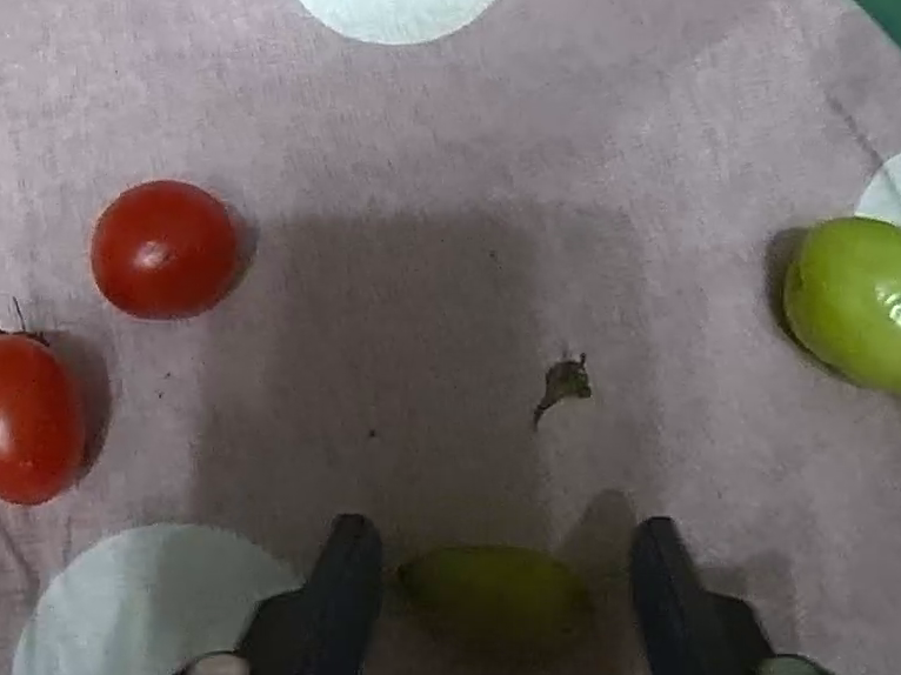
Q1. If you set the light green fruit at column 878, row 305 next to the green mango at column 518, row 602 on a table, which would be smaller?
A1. green mango

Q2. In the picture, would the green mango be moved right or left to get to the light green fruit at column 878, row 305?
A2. right

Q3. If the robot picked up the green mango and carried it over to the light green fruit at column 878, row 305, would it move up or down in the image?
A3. up

